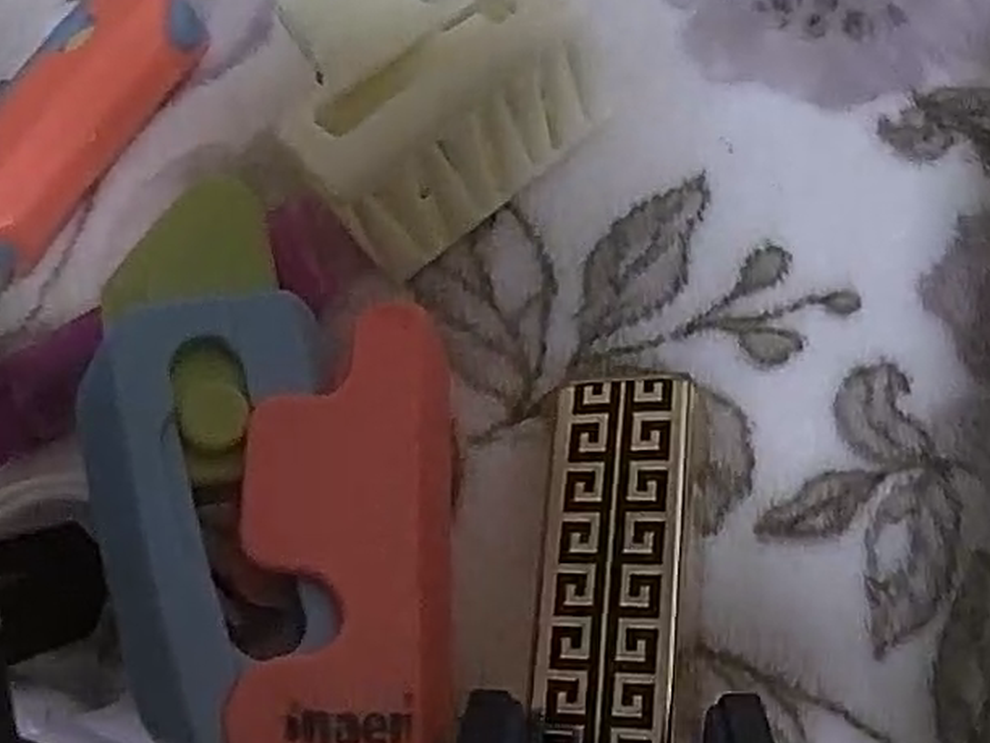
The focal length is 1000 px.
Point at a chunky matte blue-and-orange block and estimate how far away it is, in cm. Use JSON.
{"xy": [280, 551], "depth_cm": 12.9}
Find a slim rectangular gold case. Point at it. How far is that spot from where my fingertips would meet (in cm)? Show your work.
Where the fingertips would meet: at (612, 734), depth ≈ 12.9 cm
Slim rectangular gold case: at (612, 583), depth ≈ 13.1 cm
Forward = object depth - fingertip depth = 13.1 - 12.9 = 0.2 cm
Right of the fingertips ≈ 0.0 cm
Down from the fingertips ≈ -2.0 cm
Straight-line distance = √(forward² + right² + down²) = √(0.2² + 0.0² + (-2.0)²) = 2.0 cm
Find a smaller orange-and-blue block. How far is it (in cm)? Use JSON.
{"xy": [78, 122], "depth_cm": 17.8}
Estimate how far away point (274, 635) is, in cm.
13.1
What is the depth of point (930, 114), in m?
0.168
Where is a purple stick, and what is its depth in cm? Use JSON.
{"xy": [29, 405], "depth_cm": 16.5}
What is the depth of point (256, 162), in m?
0.188
